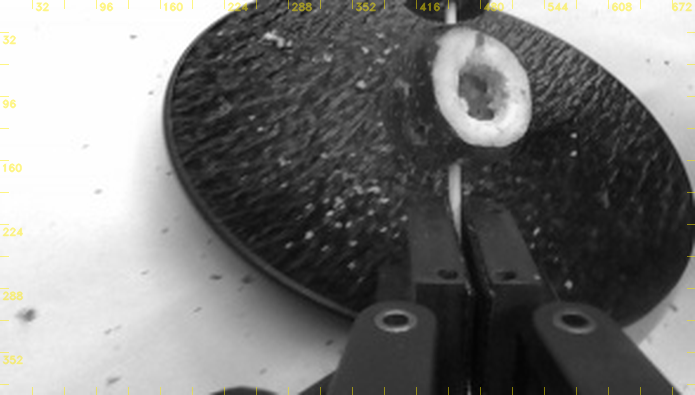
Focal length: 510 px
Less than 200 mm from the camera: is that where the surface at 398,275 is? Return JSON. {"answer": true}
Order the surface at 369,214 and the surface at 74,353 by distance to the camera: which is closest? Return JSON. {"answer": "surface at 74,353"}
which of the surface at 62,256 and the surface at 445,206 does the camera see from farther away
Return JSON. {"answer": "surface at 62,256"}
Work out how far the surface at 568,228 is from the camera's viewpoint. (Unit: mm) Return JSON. {"answer_mm": 184}
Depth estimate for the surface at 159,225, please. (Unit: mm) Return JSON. {"answer_mm": 176}
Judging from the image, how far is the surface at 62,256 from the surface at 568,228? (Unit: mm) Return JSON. {"answer_mm": 170}
